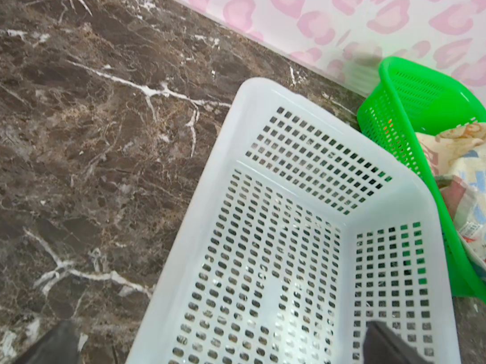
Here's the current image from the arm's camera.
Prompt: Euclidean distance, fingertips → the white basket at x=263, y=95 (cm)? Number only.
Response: 26.5

